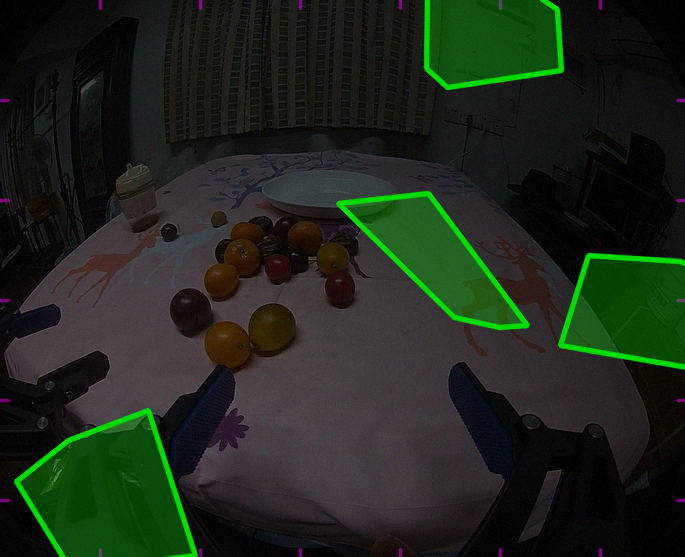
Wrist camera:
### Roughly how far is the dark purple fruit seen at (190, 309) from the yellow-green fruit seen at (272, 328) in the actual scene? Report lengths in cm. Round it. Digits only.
8

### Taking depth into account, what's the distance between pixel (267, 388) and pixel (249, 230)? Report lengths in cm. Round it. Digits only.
22

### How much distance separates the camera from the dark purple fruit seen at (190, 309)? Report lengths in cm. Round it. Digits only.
21

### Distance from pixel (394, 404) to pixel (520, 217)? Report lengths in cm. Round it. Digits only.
142

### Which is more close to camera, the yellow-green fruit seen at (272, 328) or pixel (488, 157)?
yellow-green fruit seen at (272, 328)

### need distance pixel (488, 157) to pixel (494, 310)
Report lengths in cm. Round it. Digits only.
130

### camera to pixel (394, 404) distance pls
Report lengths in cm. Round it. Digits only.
17

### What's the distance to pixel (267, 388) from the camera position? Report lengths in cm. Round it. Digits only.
17

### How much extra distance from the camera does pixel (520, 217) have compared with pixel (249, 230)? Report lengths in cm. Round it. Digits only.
85

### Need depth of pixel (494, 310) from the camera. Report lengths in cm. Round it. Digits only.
26

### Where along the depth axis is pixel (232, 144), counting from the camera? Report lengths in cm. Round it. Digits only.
124

